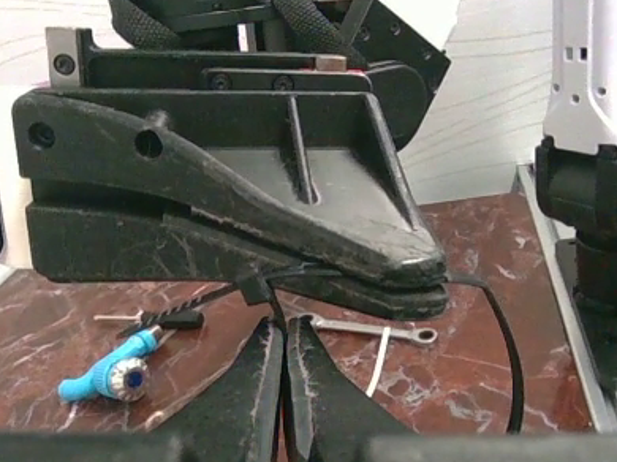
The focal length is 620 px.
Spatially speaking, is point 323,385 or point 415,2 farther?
point 415,2

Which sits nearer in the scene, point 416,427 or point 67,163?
point 67,163

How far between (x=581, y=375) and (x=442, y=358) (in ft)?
0.336

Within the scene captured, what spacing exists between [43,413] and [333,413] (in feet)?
1.778

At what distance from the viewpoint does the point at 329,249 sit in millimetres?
129

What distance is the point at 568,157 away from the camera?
0.429m

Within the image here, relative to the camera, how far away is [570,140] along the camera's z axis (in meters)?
0.422

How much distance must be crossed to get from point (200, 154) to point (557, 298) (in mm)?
456

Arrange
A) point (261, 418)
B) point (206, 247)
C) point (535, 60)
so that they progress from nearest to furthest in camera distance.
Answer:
point (261, 418)
point (206, 247)
point (535, 60)

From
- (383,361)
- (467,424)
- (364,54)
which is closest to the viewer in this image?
(364,54)

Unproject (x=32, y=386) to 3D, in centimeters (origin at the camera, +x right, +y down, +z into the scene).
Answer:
(-27.3, 15.4, 59.4)

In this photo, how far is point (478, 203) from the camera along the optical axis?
2.357 feet

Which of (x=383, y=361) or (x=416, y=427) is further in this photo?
(x=383, y=361)

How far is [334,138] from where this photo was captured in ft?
0.588

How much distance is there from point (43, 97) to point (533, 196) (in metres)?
0.629

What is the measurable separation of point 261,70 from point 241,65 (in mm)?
13

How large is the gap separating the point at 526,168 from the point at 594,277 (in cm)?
32.1

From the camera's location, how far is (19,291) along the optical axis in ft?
2.624

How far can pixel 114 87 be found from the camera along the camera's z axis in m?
0.190

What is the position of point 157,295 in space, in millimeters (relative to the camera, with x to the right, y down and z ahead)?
(-174, 74, 705)

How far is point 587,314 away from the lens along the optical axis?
0.480 metres

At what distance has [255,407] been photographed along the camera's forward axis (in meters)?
0.090

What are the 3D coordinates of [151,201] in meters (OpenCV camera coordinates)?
(-0.043, -0.008, 0.167)
